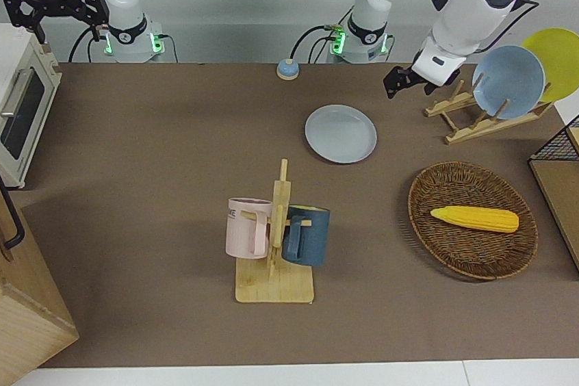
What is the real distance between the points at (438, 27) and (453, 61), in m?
0.068
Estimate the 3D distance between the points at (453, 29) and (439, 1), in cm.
6.1
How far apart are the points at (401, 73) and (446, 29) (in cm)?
14.8
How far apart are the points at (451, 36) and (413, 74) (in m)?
0.143
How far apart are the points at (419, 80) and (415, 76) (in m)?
0.014
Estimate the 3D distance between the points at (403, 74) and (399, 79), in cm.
1.4
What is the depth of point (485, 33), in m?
0.699
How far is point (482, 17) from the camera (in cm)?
66.7
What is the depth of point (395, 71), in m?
0.868
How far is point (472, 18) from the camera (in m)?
0.676
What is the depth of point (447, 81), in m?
0.910
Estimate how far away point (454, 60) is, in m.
0.758
